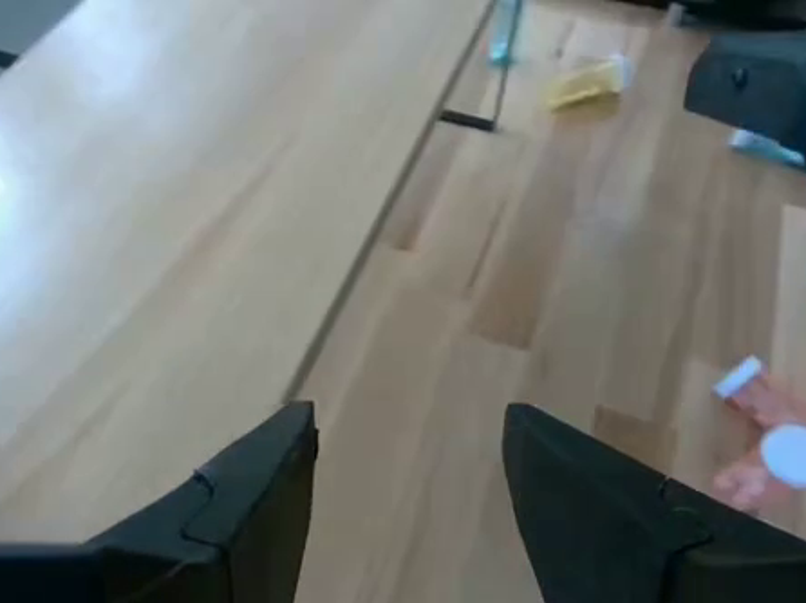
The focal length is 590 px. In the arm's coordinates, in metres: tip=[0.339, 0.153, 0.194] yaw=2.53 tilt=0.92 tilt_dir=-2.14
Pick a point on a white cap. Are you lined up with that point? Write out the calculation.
White cap: at (799, 457)
Where the gripper would land if lowered straight down: (413, 597)
Gap right in the image ~ 0.167 m
Gap up in the image ~ 0.044 m
Image right, in the arm's axes = (cos(yaw), sin(yaw)) = (cos(2.53), sin(2.53)) = (-0.819, 0.574)
Image up, in the arm's axes = (-sin(yaw), cos(yaw)) = (-0.574, -0.819)
Move = gap right * image right + gap up * image up = 0.167 * (-0.819, 0.574) + 0.044 * (-0.574, -0.819) = (-0.162, 0.060) m
New position = tip + move = (0.339, 0.153) + (-0.162, 0.060) = (0.177, 0.213) m
Length of the move = sqrt((-0.162)**2 + 0.060**2) = 0.173 m
Lined up (within 0.02 m)? 0.173 >= 0.02, so no
